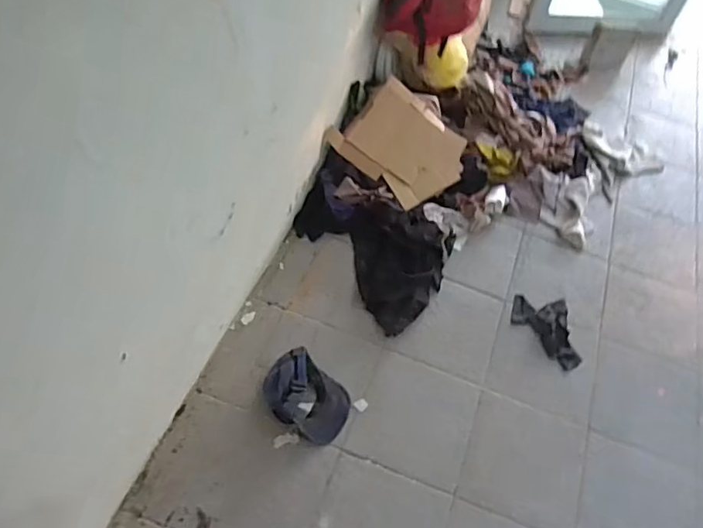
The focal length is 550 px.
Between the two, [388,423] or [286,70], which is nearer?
[286,70]

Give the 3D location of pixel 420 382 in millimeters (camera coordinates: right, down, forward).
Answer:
(185, 310, 1443)

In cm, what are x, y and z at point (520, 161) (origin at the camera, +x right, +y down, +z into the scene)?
(57.8, -34.8, 180.3)

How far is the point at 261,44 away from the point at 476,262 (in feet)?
2.939

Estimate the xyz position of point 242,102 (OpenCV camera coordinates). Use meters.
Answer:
(-0.213, -0.322, 1.093)

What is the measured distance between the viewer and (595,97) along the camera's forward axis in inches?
82.76

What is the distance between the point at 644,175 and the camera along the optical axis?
1.888m

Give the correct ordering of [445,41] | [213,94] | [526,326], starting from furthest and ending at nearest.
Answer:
1. [445,41]
2. [526,326]
3. [213,94]

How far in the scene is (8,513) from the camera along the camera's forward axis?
89.7 centimetres

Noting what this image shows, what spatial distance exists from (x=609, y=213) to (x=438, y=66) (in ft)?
2.483

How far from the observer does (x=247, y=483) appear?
1.300 meters

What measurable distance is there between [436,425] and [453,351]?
206mm

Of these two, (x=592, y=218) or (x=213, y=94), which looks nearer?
(x=213, y=94)

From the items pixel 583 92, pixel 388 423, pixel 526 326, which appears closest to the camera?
pixel 388 423

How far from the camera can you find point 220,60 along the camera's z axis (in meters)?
0.947

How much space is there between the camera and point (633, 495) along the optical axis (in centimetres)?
130.4

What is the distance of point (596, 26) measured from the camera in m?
2.118

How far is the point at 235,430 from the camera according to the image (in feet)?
4.446

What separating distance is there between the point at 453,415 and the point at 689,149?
1431 mm

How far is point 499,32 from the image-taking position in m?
2.259

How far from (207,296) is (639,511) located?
1.133 m

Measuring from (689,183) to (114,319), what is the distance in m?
1.894

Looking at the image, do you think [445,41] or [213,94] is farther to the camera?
[445,41]
